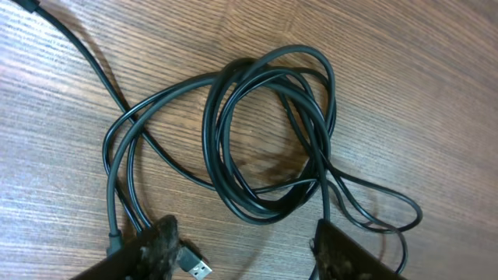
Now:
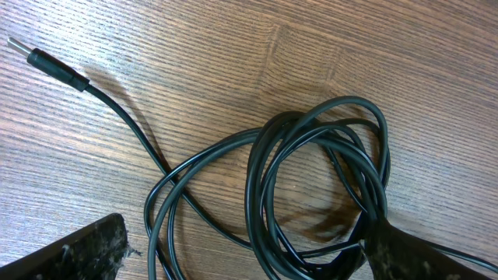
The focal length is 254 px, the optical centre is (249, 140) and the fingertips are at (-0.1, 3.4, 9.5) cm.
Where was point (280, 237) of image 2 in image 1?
[235, 173]
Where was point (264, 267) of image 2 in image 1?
[222, 194]
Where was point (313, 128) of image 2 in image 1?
[267, 71]
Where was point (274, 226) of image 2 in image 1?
[229, 161]
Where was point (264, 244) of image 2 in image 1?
[221, 175]
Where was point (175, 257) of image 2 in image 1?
[135, 195]
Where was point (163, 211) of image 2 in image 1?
[122, 149]
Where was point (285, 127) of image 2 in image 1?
[240, 69]
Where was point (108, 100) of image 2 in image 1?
[62, 28]
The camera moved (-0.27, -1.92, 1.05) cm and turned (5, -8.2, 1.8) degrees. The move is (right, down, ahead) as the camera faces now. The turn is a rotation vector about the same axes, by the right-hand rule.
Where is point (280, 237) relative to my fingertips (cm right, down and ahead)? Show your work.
Same point in image 1: (235, 173)
Lens distortion: small
Corrected for the turn = (235, 173) rotated by (-5, 8.2, -1.8) degrees = (273, 196)
Shift in y = 196 - 237 = -41 px
Pixels from centre = 196 - 140 = 56 px
Depth = (focal length * move down - pixels from centre * move ahead) / shift = (254 * (-1.92) - 56 * 1.05) / (-41) = (-487.68 - 58.8) / (-41) = -546.48 / (-41) = 13.3 cm
Right of the camera = (x - centre x) * depth / focal length = (280 - 249) * 13.3 / 254 = 1.6 cm
Down from the camera = (y - centre y) * depth / focal length = (237 - 140) * 13.3 / 254 = 5.1 cm
From the fingertips = (right, down, depth) - fingertips = (1.6, 5.1, 13.3) - (-0.1, 3.4, 9.5) = (1.7, 1.7, 3.8) cm
Between the fingers? no
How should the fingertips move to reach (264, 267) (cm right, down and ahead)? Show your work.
Same point in image 1: (222, 194)
Lens distortion: small
Corrected for the turn = (222, 194) rotated by (-5, 8.2, -1.8) degrees = (260, 218)
Shift in y = 218 - 267 = -49 px
Pixels from centre = 218 - 140 = 78 px
Depth = (focal length * move down - pixels from centre * move ahead) / shift = (254 * (-1.92) - 78 * 1.05) / (-49) = (-487.68 - 81.9) / (-49) = -569.58 / (-49) = 11.6 cm
Right of the camera = (x - centre x) * depth / focal length = (264 - 249) * 11.6 / 254 = 0.7 cm
Down from the camera = (y - centre y) * depth / focal length = (267 - 140) * 11.6 / 254 = 5.8 cm
From the fingertips = (right, down, depth) - fingertips = (0.7, 5.8, 11.6) - (-0.1, 3.4, 9.5) = (0.8, 2.4, 2.1) cm
Between the fingers? no
